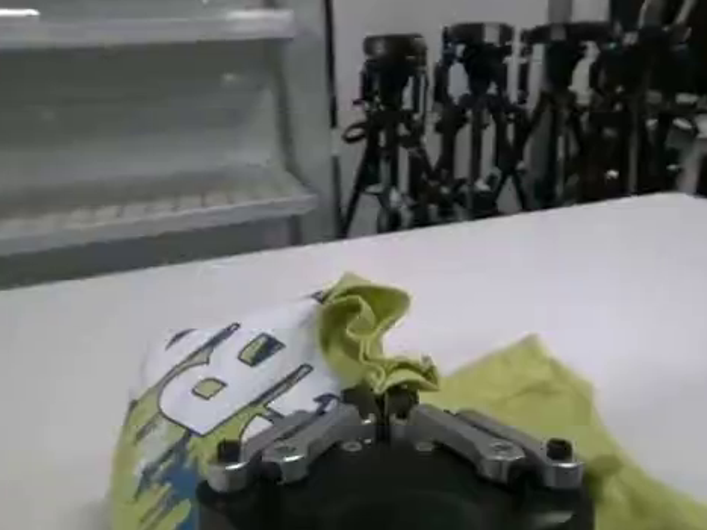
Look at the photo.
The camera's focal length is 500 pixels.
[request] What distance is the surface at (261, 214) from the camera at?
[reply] Roughly 43.0 in from the viewpoint.
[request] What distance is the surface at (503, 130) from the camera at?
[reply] Roughly 57.8 in from the viewpoint.
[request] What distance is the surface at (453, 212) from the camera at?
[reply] Roughly 55.6 in from the viewpoint.
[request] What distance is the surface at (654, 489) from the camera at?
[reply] Roughly 10.6 in from the viewpoint.
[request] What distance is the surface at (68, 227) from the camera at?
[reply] Roughly 39.0 in from the viewpoint.
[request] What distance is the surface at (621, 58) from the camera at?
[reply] Roughly 59.6 in from the viewpoint.
